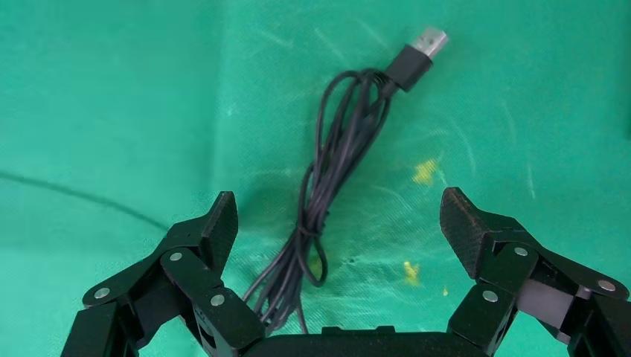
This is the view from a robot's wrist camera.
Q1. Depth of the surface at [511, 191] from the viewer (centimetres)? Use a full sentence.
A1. Measured from the camera, the surface at [511, 191] is 19.4 centimetres away.

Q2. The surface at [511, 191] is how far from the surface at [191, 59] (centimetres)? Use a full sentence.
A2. The distance separating the surface at [191, 59] and the surface at [511, 191] is roughly 19.1 centimetres.

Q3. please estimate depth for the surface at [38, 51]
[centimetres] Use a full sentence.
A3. From where the picture was taken, the surface at [38, 51] is about 13.7 centimetres away.

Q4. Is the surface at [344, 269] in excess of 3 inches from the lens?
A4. Yes.

